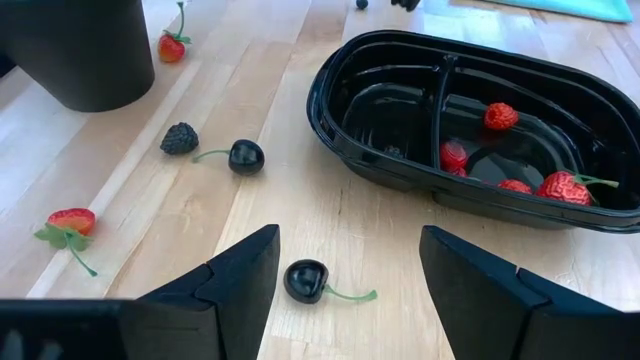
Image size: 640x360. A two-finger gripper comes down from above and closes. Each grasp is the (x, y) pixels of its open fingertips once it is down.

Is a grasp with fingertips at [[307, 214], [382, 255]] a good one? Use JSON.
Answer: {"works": false, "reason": "misses"}

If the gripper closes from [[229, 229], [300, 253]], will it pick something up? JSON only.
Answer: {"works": false, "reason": "misses"}

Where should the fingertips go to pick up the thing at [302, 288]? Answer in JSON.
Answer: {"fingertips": [[264, 282], [344, 287]]}

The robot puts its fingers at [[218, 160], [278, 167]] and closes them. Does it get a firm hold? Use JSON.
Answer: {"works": true}

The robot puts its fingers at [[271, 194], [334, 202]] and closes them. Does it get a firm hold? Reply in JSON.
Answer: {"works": false, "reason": "misses"}

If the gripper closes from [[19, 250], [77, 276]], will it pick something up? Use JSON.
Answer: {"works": false, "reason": "slips"}

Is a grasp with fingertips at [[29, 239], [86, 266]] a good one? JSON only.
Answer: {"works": false, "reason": "slips"}

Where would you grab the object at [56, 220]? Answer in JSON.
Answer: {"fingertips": [[33, 225], [117, 237]]}

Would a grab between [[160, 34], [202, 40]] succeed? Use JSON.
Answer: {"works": false, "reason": "slips"}

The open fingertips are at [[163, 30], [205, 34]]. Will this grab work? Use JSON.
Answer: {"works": false, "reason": "misses"}

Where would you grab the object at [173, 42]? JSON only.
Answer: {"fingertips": [[152, 47], [196, 51]]}

